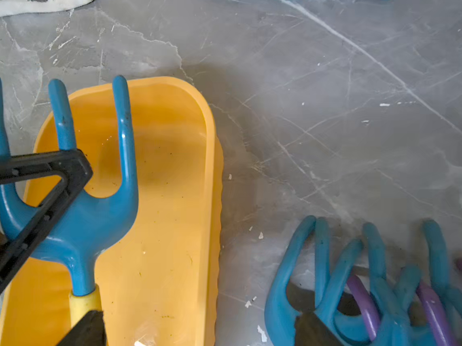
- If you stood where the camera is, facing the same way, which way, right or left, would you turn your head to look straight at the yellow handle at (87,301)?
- left
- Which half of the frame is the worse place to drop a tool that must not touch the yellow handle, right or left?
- left
